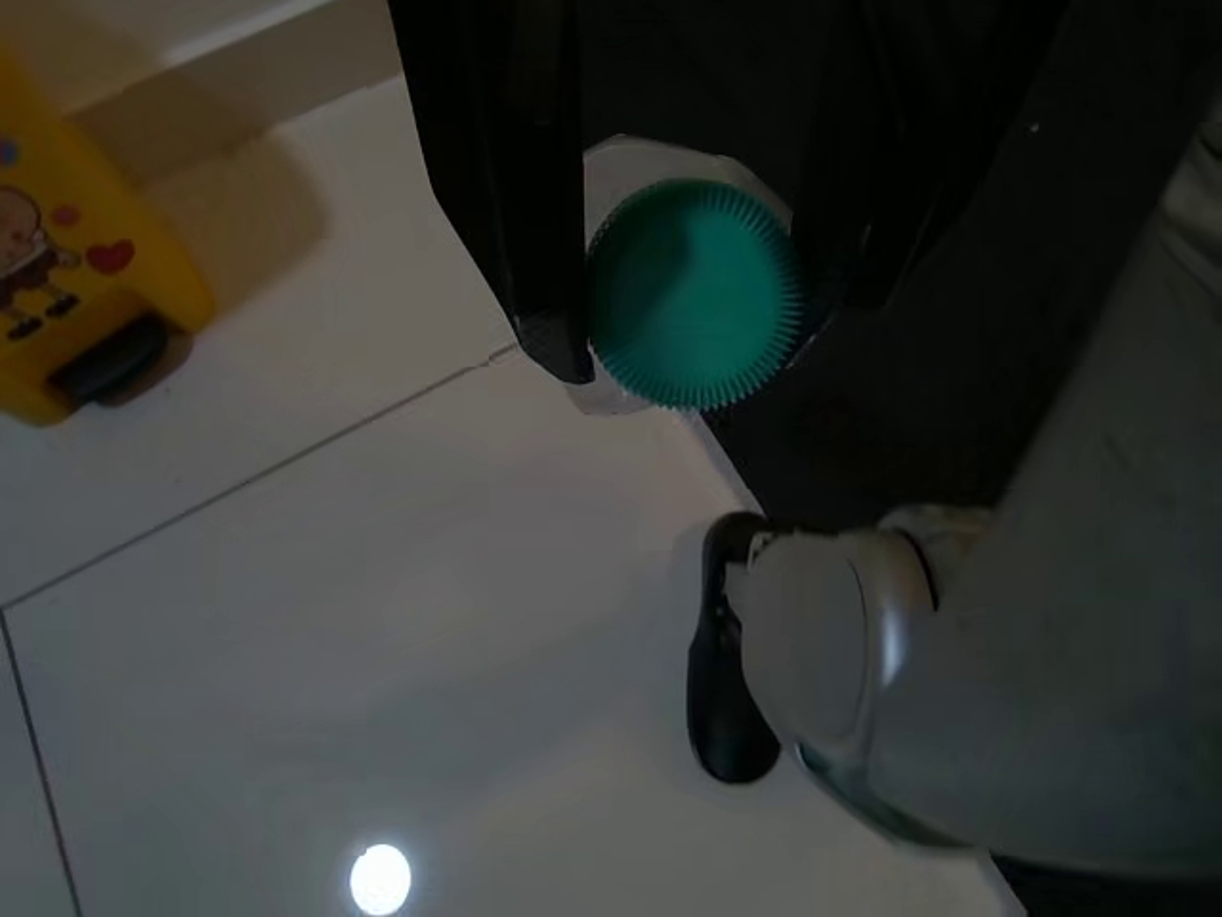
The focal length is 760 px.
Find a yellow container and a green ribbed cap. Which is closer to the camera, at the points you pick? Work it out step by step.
Yellow container: at (77, 289), depth ≈ 53.9 cm
Green ribbed cap: at (694, 293), depth ≈ 9.5 cm
Depths: 9.5 < 53.9
Answer: green ribbed cap
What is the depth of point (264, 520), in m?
0.600
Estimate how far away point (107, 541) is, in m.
0.597
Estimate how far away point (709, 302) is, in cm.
9.5
